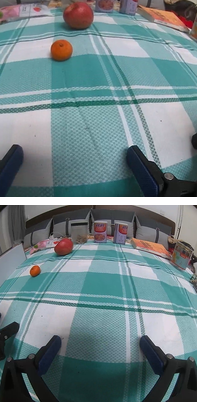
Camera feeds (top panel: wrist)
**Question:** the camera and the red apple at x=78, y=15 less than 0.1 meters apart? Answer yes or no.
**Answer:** no

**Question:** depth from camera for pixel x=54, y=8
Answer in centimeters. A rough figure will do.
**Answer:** Around 42 centimeters.

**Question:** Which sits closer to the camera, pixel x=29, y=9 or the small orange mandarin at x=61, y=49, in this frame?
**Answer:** Pretty sure it's the small orange mandarin at x=61, y=49.

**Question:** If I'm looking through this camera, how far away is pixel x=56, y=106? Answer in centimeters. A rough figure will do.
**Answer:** Pixel x=56, y=106 sits about 14 centimeters away.

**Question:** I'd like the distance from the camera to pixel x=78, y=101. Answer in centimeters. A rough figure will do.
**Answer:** 15 centimeters, roughly.

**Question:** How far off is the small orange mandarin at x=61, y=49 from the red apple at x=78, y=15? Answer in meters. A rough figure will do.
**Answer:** It's about 0.12 meters.

